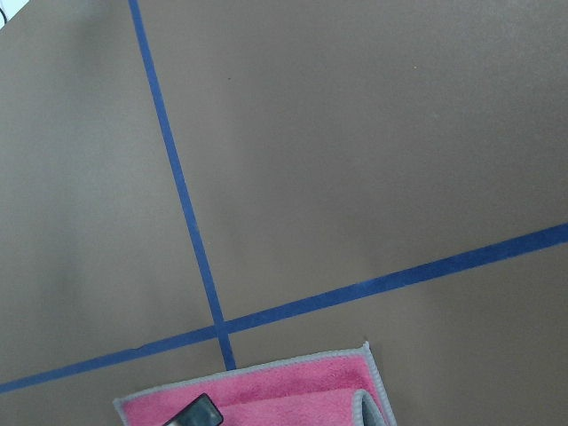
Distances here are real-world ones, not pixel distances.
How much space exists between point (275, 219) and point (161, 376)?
0.578ft

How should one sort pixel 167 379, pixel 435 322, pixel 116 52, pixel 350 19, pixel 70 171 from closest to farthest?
pixel 435 322, pixel 350 19, pixel 167 379, pixel 116 52, pixel 70 171

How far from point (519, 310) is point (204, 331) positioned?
0.227 meters

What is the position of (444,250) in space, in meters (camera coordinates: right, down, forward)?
(0.099, 0.024, 0.252)

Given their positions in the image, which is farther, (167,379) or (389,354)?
(167,379)

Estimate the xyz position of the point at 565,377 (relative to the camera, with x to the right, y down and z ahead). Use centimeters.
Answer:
(15.4, 9.1, 22.2)

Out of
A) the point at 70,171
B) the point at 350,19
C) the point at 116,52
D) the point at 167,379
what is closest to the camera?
the point at 350,19

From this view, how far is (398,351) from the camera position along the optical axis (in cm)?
26.4

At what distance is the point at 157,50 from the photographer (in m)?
0.368

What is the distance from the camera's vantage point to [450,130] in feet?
0.830

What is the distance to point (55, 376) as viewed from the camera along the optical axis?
0.419 m

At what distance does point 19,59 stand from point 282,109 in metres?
0.354

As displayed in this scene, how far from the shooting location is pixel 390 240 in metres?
0.268

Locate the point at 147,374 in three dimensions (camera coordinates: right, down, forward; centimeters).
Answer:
(-12.0, 14.4, 36.1)

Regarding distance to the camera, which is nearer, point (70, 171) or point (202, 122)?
point (202, 122)

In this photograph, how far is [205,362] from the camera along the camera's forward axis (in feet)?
1.092

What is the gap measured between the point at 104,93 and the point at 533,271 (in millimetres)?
388

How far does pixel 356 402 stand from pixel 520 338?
4.08 inches

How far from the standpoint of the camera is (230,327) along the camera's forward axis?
12.69 inches

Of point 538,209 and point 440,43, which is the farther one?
point 440,43

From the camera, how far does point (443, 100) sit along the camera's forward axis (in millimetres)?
255

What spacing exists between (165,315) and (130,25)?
270 millimetres

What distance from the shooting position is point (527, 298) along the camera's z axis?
0.231 metres
